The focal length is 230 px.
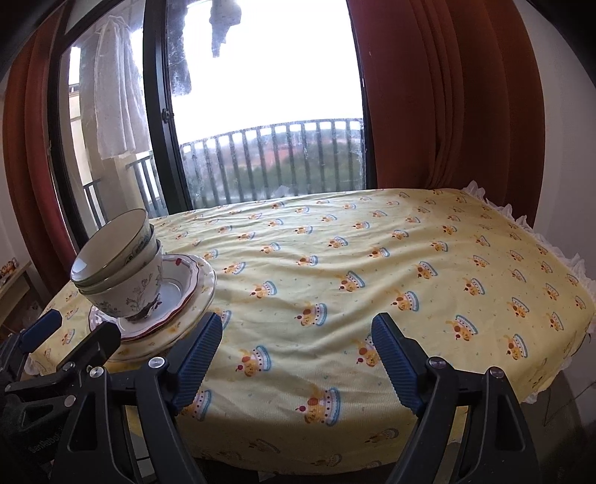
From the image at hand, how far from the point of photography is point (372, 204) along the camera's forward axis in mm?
545

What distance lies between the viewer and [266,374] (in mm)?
193

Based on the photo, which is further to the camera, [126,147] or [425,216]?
[126,147]

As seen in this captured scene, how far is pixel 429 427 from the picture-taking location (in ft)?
0.138

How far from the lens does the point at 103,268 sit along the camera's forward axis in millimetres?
157

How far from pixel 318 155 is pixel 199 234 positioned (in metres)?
0.501

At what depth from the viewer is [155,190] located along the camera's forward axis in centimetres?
218.3

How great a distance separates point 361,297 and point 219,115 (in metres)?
0.776

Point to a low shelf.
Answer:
(14, 282)

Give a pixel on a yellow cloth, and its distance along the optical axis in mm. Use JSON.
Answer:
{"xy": [372, 260], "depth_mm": 328}

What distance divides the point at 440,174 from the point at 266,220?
0.512 m

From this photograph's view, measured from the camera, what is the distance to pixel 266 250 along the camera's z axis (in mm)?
393

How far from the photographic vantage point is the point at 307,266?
332 mm

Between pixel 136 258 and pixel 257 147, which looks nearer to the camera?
pixel 136 258

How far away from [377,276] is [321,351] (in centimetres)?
14.2

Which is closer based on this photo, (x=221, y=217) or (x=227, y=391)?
(x=227, y=391)

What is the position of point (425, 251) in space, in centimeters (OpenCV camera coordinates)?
(21.1, -0.6, 33.4)

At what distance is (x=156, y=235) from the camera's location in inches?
21.01

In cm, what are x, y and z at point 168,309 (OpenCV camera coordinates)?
(-15.7, 6.7, 24.5)
